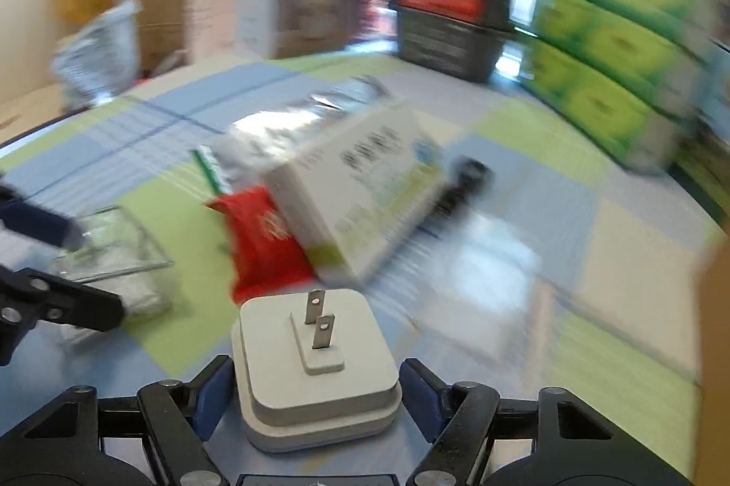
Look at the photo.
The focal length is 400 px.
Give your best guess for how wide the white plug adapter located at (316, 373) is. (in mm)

53

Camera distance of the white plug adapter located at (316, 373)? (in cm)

12.3

